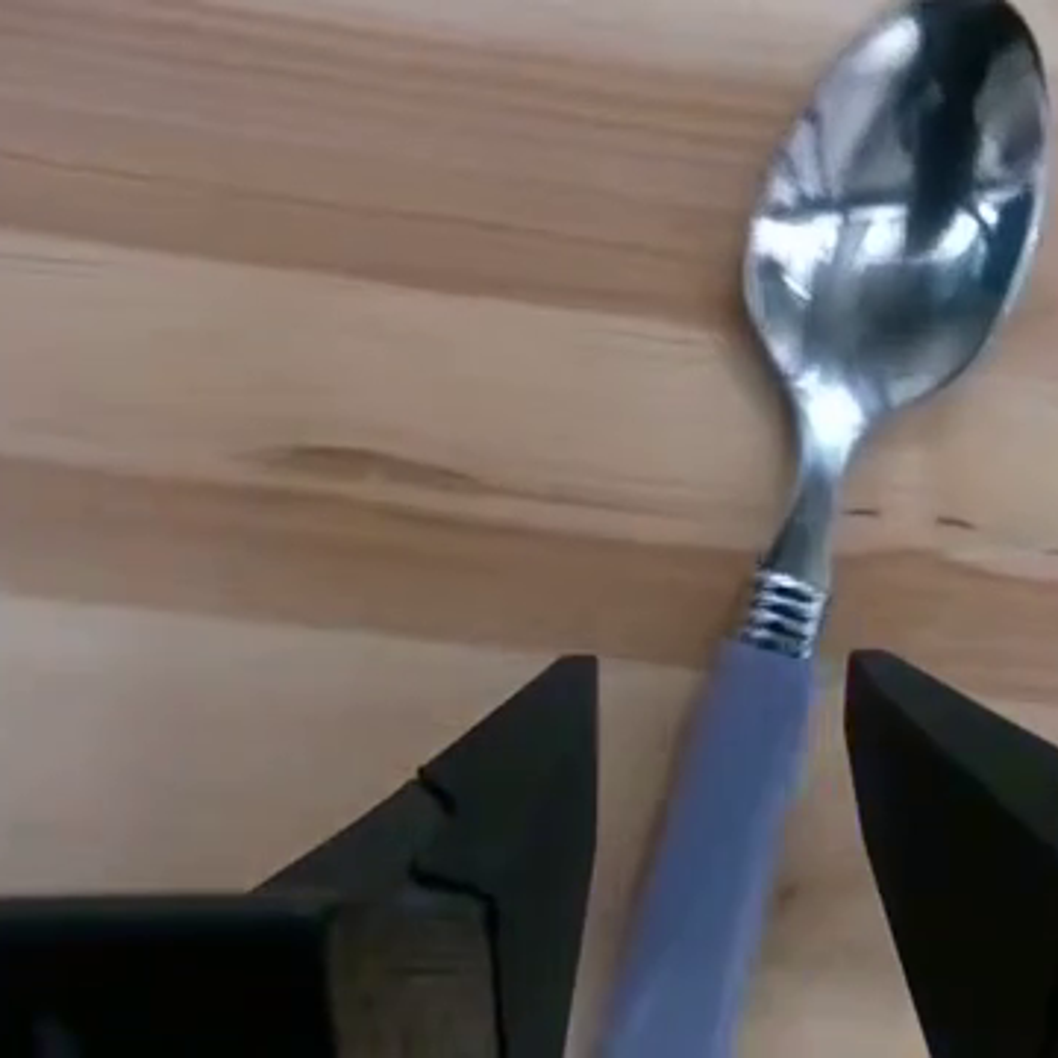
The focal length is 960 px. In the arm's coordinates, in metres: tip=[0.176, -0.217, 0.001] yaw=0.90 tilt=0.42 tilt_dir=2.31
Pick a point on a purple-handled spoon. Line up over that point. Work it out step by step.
Purple-handled spoon: at (812, 530)
Going straight down, the gripper lands at: (713, 679)
Gap right in the image: about 0.013 m
Gap up in the image: about 0.019 m
Image right, in the arm's axes = (cos(yaw), sin(yaw)) = (cos(0.90), sin(0.90)) = (0.622, 0.783)
Image up, in the arm's axes = (-sin(yaw), cos(yaw)) = (-0.783, 0.622)
Move = gap right * image right + gap up * image up = 0.013 * (0.622, 0.783) + 0.019 * (-0.783, 0.622) = (-0.007, 0.022) m
Target = tip + move = (0.176, -0.217) + (-0.007, 0.022) = (0.169, -0.195) m
Length of the move = sqrt((-0.007)^2 + 0.022^2) = 0.023 m
Lined up before the move (within 0.02 m)? 0.023 >= 0.02, so no
